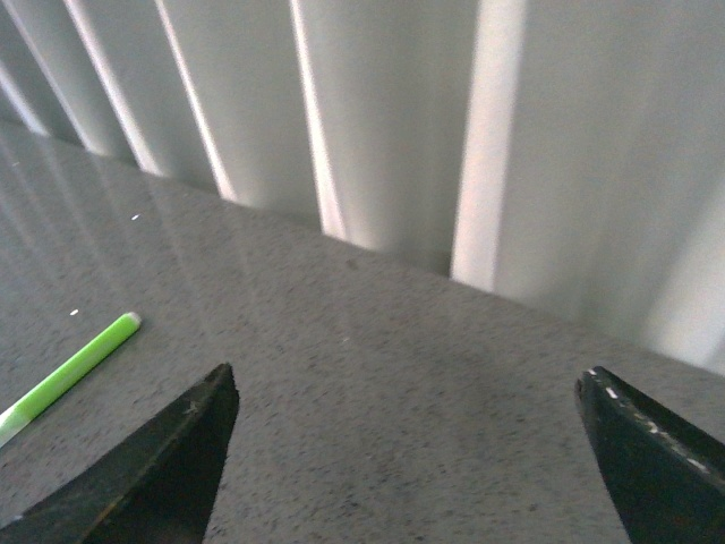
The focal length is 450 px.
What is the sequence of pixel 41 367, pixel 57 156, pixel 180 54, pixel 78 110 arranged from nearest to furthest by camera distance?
pixel 41 367, pixel 180 54, pixel 78 110, pixel 57 156

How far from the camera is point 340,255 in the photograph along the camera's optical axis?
45.9cm

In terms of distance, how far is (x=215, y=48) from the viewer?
0.40 m

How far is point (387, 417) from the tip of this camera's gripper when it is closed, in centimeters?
22.8

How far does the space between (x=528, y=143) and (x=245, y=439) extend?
0.28m

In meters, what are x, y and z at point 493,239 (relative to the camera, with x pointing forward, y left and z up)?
(0.352, -0.102, 0.030)

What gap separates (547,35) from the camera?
0.26 m

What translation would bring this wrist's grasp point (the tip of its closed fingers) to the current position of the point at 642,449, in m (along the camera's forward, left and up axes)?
(-0.023, -0.041, -0.007)

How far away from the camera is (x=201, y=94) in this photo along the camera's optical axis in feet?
1.42

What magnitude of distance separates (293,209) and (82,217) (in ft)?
0.96

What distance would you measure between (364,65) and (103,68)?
1.097 ft

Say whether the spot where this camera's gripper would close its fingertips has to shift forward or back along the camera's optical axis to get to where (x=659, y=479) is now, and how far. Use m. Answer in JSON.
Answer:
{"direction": "back", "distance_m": 0.026}

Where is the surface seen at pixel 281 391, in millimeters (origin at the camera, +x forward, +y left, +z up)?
(339, 61, -86)

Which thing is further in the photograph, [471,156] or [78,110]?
[78,110]

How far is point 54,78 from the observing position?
561 mm

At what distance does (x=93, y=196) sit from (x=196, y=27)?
325 millimetres

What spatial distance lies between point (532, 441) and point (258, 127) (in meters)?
0.35

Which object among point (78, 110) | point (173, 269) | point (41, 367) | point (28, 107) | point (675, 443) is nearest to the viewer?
point (675, 443)

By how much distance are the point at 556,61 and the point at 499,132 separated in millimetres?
51

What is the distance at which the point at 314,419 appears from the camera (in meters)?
0.32

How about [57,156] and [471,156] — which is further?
[57,156]

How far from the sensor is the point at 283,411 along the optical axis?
325mm

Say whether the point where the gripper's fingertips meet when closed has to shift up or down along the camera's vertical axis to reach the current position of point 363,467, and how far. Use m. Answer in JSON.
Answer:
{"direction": "down", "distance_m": 0.099}

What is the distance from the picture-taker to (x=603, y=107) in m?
0.29

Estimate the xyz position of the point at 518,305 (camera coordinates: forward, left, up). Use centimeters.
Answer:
(39.3, -13.5, -2.4)

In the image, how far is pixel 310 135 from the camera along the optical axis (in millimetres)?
395
